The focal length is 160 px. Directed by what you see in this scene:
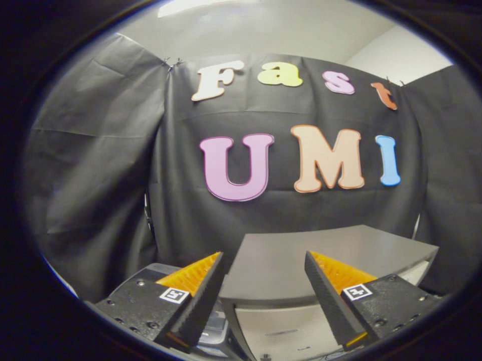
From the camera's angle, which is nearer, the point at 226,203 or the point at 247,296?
the point at 247,296

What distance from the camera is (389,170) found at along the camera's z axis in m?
0.545

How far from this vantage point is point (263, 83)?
0.644 metres

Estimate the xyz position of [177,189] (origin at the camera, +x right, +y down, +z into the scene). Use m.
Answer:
(-0.279, 0.041, 0.687)

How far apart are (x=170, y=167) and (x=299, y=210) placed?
0.585 meters

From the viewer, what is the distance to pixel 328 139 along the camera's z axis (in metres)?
0.573

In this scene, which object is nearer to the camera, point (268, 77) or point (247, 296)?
point (247, 296)

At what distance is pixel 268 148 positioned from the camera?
604mm

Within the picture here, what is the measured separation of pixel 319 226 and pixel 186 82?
1.033 m

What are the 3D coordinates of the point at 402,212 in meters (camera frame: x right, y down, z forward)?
(0.811, 0.181, 0.517)

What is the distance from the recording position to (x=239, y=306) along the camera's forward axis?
13.5cm

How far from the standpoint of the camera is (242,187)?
0.635 metres

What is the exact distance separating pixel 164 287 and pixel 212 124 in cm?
68.8

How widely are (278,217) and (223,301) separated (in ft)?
1.631

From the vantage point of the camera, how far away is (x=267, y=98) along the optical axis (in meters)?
0.628

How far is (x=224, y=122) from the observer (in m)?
0.648

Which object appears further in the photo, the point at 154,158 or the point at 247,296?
the point at 154,158

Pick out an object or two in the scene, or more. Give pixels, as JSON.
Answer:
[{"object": "black cloth wall", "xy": [108, 165]}, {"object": "grey lid", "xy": [278, 264]}, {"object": "ceiling", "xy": [264, 30]}]
